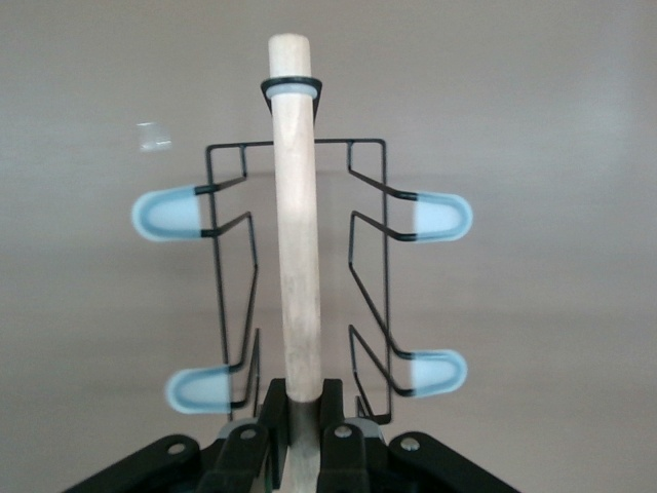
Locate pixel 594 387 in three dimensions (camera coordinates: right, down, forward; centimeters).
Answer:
(31.0, 16.1, 46.5)

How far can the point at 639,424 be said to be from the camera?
472mm

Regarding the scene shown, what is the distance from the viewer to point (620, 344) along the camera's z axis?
0.460 m

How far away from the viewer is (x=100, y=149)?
1.364ft

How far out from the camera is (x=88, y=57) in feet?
1.326

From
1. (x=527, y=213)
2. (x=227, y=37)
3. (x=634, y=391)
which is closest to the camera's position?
(x=227, y=37)

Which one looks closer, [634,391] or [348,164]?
[348,164]

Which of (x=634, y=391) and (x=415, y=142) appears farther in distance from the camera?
(x=634, y=391)

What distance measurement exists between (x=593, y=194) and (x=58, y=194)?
58.3 centimetres

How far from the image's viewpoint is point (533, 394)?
0.463m

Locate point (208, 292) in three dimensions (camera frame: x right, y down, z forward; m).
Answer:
(-0.135, 0.045, 0.437)

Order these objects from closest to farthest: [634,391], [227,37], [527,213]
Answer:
[227,37], [527,213], [634,391]

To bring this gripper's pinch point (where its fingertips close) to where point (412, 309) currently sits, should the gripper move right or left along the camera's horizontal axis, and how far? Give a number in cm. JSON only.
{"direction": "right", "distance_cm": 10.1}

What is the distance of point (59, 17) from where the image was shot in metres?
0.399

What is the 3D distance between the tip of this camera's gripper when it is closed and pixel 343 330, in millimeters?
285

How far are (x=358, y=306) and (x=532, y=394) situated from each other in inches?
9.14

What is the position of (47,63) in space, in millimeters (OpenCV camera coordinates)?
(-291, -192, 404)

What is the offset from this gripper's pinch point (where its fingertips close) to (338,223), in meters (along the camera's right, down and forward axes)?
(0.017, -0.092, 0.269)

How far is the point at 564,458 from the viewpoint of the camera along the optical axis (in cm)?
47.4

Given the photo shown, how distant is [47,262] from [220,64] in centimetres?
28.2

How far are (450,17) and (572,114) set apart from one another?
168 millimetres

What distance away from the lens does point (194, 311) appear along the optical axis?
43.9cm

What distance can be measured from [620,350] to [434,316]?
0.740ft

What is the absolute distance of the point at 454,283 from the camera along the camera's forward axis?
1.459 ft

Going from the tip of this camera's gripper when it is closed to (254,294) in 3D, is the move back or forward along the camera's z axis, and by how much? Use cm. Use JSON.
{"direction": "forward", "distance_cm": 27.1}

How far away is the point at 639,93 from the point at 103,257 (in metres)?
0.607
